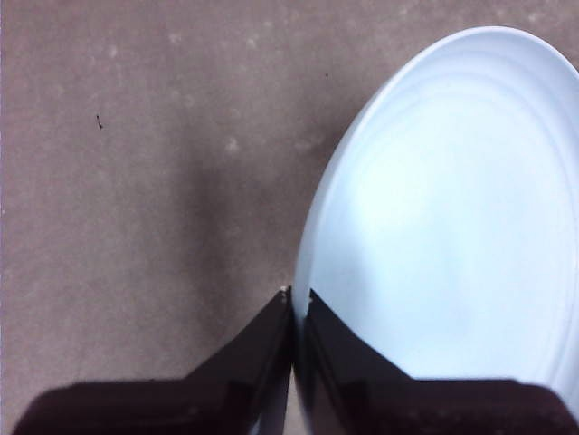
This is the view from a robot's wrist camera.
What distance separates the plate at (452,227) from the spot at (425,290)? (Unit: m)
0.030
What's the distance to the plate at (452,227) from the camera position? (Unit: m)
0.180
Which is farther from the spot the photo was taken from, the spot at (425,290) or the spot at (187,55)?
spot at (187,55)
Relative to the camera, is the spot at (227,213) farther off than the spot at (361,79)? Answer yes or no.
no
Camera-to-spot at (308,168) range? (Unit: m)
0.404
